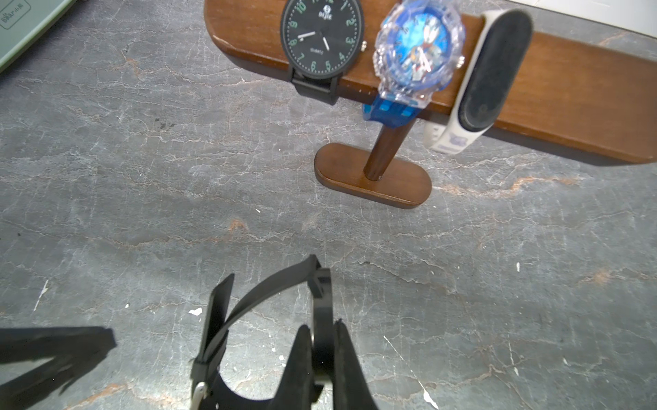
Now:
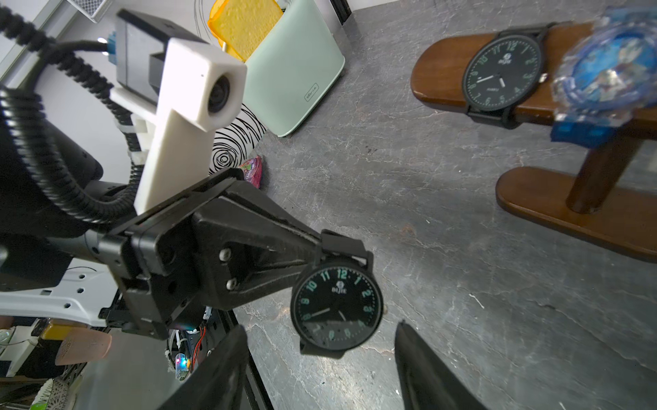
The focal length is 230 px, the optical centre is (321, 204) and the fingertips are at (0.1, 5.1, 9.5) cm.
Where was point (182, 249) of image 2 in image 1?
out of view
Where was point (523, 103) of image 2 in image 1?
[347, 74]
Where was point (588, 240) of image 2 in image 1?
[378, 201]
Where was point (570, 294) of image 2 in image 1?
[376, 247]
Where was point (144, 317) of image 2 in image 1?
out of view
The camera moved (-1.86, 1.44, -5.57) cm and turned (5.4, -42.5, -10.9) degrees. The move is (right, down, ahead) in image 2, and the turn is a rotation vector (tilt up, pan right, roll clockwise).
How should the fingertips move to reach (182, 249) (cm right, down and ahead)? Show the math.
In image 1: out of view, so can't triangulate
Depth ≈ 11.8 cm
Right of the camera = (x − centre x) × depth / focal length = (182 − 321) × 11.8 / 230 = -7.1 cm
Down from the camera = (y − centre y) × depth / focal length = (249 − 204) × 11.8 / 230 = 2.3 cm
From the fingertips = (right, down, depth) − fingertips = (-7.1, 2.3, 11.8) − (0.1, 5.1, 9.5) = (-7.2, -2.8, 2.3) cm
Between the fingers? no
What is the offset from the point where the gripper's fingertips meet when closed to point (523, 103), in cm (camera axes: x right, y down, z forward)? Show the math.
In image 1: (347, 74)
Lens distortion: small
With the camera's turn undone = (347, 74) rotated by (-5.4, 42.5, 10.9) degrees = (617, 71)
Disparity in x = 617 − 523 = 94 px
Pixels from centre = 617 − 321 = 296 px
Depth = (focal length × move right − pixels from centre × move ahead) / disparity = (230 × (-1.86) − 296 × (-5.57)) / 94 = (-427.8 − (-1648.72)) / 94 = 1220.92 / 94 = 13.0 cm
Right of the camera ≈ 11.5 cm
Down from the camera ≈ -5.3 cm
From the fingertips = (right, down, depth) − fingertips = (11.5, -5.3, 13.0) − (0.1, 5.1, 9.5) = (11.4, -10.4, 3.5) cm
Between the fingers? no
